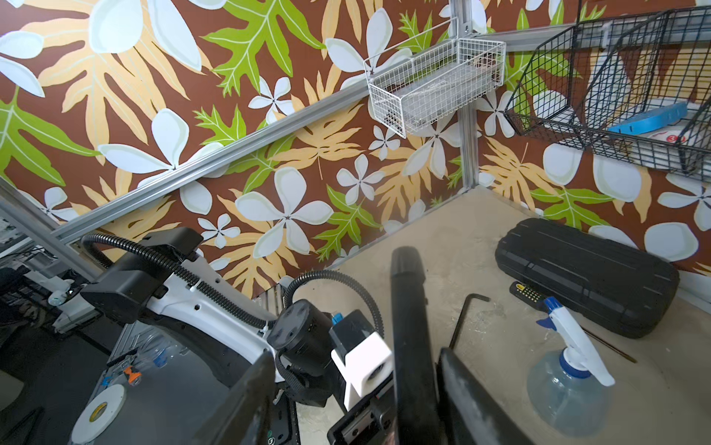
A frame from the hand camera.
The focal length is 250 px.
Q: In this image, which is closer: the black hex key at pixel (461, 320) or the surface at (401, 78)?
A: The black hex key at pixel (461, 320)
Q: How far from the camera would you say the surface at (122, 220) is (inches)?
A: 22.1 in
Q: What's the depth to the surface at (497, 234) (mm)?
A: 657 mm
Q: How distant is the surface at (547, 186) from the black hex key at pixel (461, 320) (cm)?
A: 38.9 cm
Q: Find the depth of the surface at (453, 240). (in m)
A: 0.694 m
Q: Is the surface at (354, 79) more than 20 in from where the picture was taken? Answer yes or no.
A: Yes
